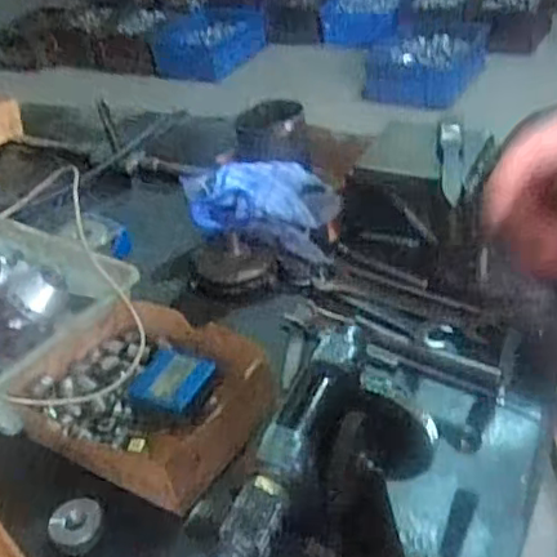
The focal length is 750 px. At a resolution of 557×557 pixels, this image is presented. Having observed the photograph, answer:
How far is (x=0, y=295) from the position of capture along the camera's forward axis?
27.90 inches

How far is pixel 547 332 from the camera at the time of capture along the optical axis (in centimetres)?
63.8

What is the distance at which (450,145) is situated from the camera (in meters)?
0.671

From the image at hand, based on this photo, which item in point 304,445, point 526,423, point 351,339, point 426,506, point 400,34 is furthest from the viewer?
point 400,34

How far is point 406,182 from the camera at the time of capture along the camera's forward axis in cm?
65.3

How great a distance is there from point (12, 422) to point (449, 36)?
7.999 ft

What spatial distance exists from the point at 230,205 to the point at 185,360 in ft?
0.573

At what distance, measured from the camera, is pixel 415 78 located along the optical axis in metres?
2.815

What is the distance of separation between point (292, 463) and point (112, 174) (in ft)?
2.252

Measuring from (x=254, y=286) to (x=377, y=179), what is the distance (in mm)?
154

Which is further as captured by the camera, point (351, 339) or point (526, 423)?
point (526, 423)

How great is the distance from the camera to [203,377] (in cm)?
57.8

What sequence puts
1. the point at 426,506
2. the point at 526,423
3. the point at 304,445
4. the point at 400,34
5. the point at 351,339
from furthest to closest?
1. the point at 400,34
2. the point at 526,423
3. the point at 426,506
4. the point at 351,339
5. the point at 304,445

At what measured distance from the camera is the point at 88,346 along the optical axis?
63.4 cm

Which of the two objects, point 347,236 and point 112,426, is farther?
point 347,236

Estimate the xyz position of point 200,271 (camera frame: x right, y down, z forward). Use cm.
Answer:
(-7.6, -0.7, 73.2)

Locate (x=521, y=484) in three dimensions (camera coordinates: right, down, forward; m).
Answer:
(0.166, 0.140, 0.511)

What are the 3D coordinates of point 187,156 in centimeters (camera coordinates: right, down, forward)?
(-12.3, -16.5, 100.9)

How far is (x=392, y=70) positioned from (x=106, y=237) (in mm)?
2190

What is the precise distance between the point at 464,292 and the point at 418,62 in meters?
2.241

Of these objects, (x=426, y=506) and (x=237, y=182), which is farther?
(x=237, y=182)

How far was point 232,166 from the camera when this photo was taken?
757 mm

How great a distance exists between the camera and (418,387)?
599 mm
